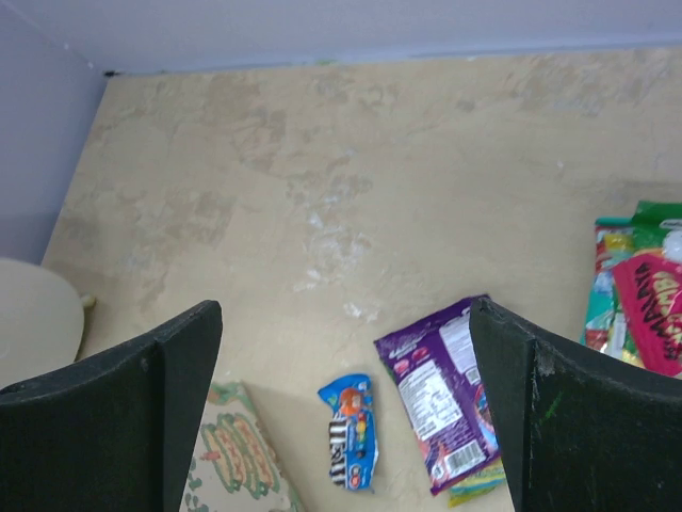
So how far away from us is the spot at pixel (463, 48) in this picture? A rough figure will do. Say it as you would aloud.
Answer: fifty-four centimetres
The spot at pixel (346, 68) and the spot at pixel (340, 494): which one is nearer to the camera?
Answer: the spot at pixel (340, 494)
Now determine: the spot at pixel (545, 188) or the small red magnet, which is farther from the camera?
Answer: no small red magnet in this image
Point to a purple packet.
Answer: (437, 384)
